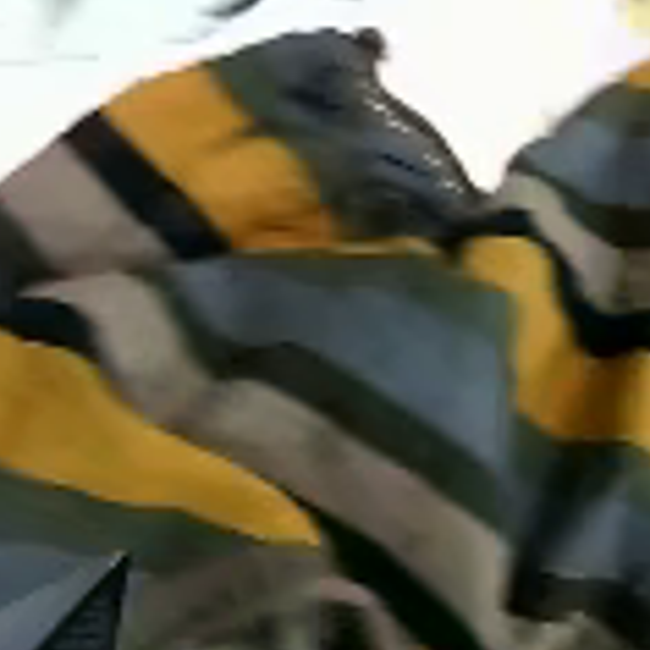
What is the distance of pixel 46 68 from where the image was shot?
0.35 metres

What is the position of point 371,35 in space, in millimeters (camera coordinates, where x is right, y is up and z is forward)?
(13, 83, 384)

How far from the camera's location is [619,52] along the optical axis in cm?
42.8

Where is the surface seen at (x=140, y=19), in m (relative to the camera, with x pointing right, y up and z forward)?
(-0.048, 0.080, 0.355)

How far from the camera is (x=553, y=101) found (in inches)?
16.38

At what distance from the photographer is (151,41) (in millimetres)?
359

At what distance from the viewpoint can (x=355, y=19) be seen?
386 mm

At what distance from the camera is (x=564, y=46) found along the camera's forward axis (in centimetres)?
41.8

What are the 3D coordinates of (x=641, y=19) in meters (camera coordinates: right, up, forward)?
(0.102, 0.099, 0.431)

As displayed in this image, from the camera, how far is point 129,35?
0.35m

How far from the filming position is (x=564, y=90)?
41.8 cm

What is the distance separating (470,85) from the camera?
0.40 meters
